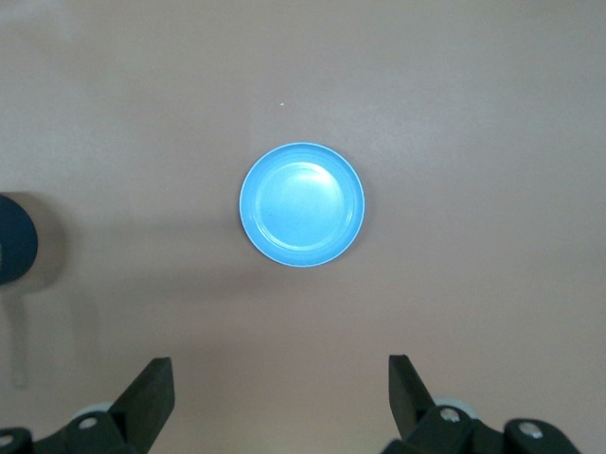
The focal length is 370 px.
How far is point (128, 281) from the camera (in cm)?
62.5
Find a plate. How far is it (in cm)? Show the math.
Pixel: (301, 196)
Edge pixels: (240, 204), (364, 204)
Size in the image = 364 − 240 = 124 px
Actual size ≈ 19.8 cm
Distance = focal length × actual size ÷ size in the image = 370 × 19.8 ÷ 124 = 59.1 cm
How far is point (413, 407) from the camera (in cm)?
11.4
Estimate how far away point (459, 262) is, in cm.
61.2
